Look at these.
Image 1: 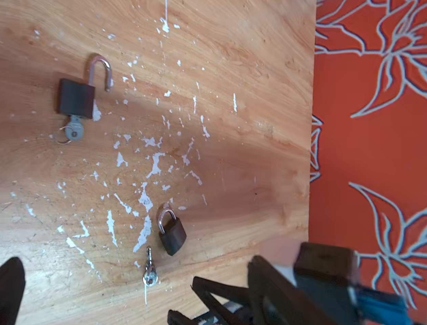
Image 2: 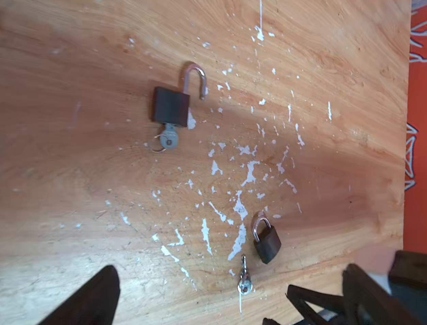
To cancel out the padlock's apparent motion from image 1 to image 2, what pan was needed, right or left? Right.
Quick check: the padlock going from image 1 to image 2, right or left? Right.
